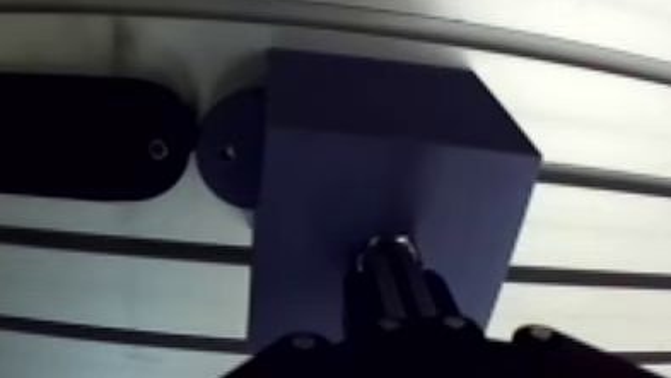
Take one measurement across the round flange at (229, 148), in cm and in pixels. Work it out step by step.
Real size ≈ 4.0 cm
Edge pixels: (227, 201), (233, 92)
Size in the image = √((233 - 227)² + (201 - 92)²) = 109 px
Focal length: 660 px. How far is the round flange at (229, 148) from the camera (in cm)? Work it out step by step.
Depth = focal length · real size / size in the image = 660 · 4.0 / 109 = 24.2 cm
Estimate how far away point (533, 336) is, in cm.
13.0
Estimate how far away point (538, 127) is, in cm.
23.5
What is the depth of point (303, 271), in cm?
18.2
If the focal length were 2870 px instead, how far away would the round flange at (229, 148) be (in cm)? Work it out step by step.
Depth = focal length · real size / size in the image = 2870 · 4.0 / 109 = 105.3 cm
